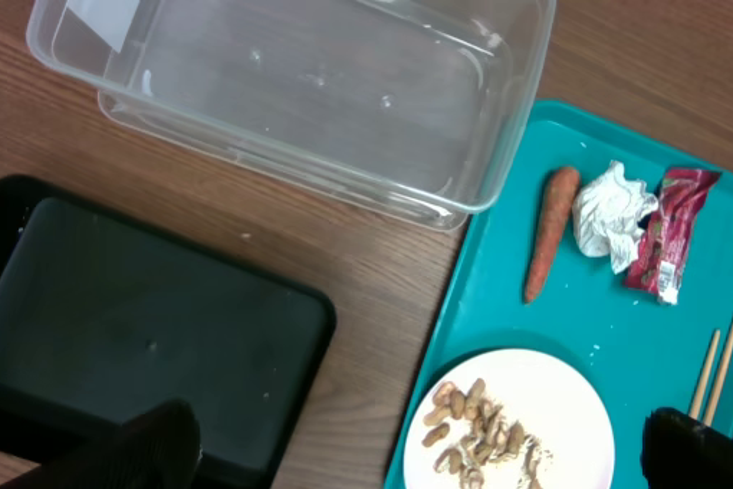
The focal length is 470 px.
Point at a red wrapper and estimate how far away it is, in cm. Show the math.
Pixel: (656, 272)
Endpoints: (650, 293), (692, 169)
Apparent size = sqrt((692 - 650)^2 + (293 - 169)^2) = 131 px
Physical size: about 12.4 cm
Depth = focal length * physical size / apparent size = 470 * 12.4 / 131 = 44.5 cm
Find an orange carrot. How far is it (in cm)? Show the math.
Pixel: (562, 184)
Endpoints: (527, 303), (568, 167)
Apparent size = sqrt((568 - 527)^2 + (303 - 167)^2) = 142 px
Physical size: about 12.6 cm
Depth = focal length * physical size / apparent size = 470 * 12.6 / 142 = 41.7 cm
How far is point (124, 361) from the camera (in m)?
0.374
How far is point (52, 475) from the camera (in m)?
0.062
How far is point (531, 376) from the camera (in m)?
0.414
